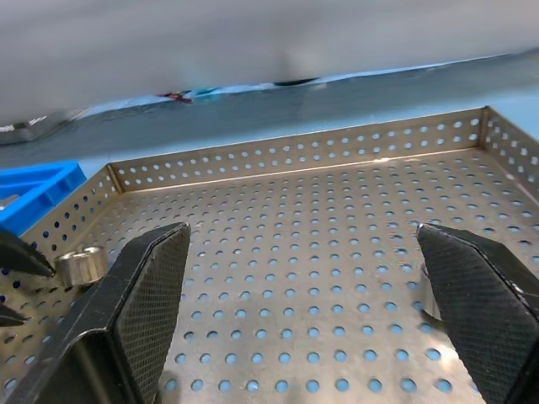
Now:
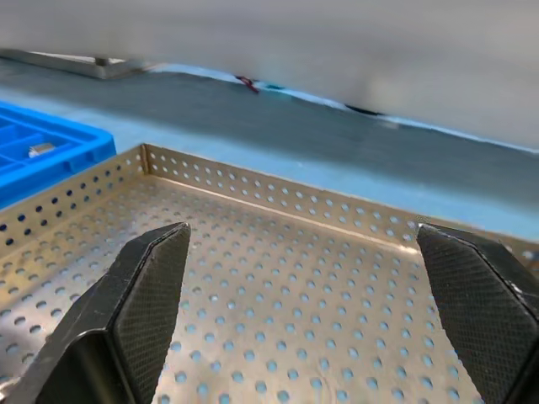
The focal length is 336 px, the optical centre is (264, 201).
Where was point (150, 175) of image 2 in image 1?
[124, 193]
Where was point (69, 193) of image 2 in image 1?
[56, 224]
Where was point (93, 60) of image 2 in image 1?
[12, 127]
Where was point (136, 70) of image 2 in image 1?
[62, 122]
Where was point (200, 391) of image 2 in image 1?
[265, 320]
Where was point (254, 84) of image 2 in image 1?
[185, 96]
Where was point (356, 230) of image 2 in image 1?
[333, 161]
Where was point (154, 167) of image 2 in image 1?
[126, 182]
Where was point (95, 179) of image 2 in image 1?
[76, 207]
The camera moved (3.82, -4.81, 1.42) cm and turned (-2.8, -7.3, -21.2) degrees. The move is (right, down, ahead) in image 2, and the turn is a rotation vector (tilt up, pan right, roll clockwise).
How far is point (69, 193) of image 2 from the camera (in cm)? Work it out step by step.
Same point in image 1: (56, 224)
Lens distortion: small
Corrected for the turn = (56, 224) rotated by (2.8, 7.3, 21.2) degrees = (118, 143)
Parallax in y = 143 - 193 = -50 px
Pixels from centre = 143 - 201 = -58 px
Depth = (focal length * move down - pixels from centre * move ahead) / parallax = (336 * (-4.81) - (-58) * 1.42) / (-50) = (-1616.16 - (-82.36)) / (-50) = -1533.8 / (-50) = 30.7 cm
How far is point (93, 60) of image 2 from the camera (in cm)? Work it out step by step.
Same point in image 1: (12, 127)
Lens distortion: small
Corrected for the turn = (12, 127) rotated by (2.8, 7.3, 21.2) degrees = (112, 42)
Parallax in x = 112 - 93 = 19 px
Pixels from centre = 112 - 264 = -152 px
Depth = (focal length * move right - pixels from centre * move ahead) / parallax = (336 * 3.82 - (-152) * 1.42) / 19 = (1283.52 - (-215.84)) / 19 = 1499.36 / 19 = 78.9 cm
